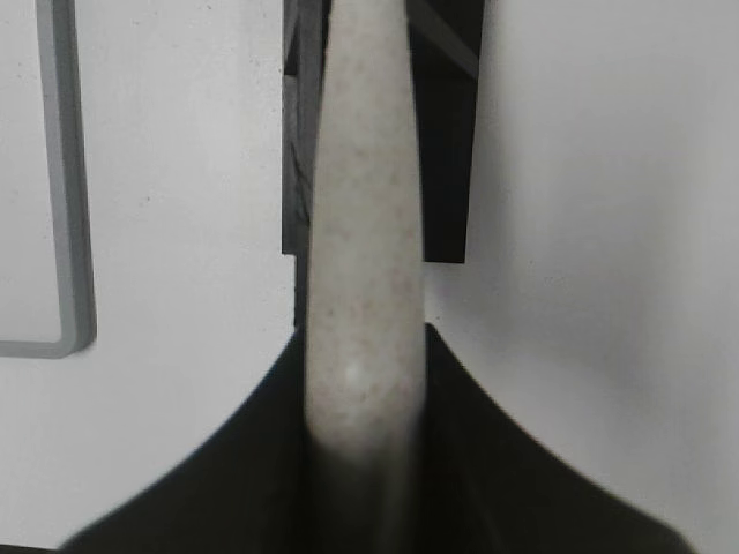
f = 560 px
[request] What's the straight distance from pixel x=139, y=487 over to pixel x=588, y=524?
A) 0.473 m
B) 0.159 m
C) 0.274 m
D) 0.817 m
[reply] C)
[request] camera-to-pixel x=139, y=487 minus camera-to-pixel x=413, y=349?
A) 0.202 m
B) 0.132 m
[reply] A)
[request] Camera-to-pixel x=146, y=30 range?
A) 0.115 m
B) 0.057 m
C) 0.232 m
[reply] C)
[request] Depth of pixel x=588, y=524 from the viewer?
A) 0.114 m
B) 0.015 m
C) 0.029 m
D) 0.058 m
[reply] D)
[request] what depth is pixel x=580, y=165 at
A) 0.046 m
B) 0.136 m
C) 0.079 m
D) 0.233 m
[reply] D)
